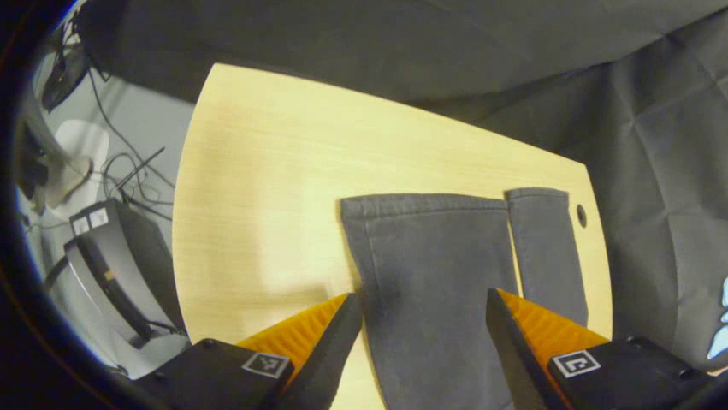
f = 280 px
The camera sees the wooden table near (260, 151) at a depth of 20.5cm.
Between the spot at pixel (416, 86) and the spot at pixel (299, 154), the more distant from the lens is the spot at pixel (416, 86).
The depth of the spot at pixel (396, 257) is 22.6cm.
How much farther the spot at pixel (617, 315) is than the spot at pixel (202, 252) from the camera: 36.8cm.
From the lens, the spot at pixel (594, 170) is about 74.3cm away.
